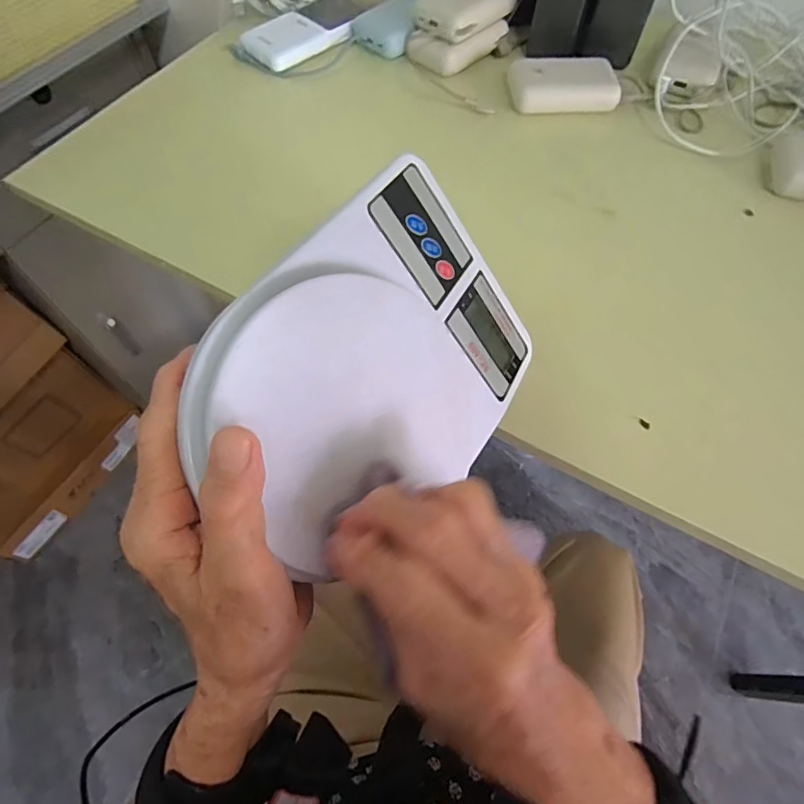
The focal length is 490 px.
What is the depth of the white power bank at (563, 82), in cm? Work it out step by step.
Edge pixels: (507, 86), (620, 86)
Physical size ~ 11.1 cm
Size in pixels = 620 - 507 = 113 px
Depth = focal length * physical size / size in pixels = 490 * 11.1 / 113 = 48.1 cm
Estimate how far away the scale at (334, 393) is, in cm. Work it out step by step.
Edge pixels: (192, 496), (475, 248)
Physical size ~ 20.0 cm
Size in pixels = sqrt((475 - 192)**2 + (496 - 248)**2) = 376 px
Depth = focal length * physical size / size in pixels = 490 * 20.0 / 376 = 26.1 cm
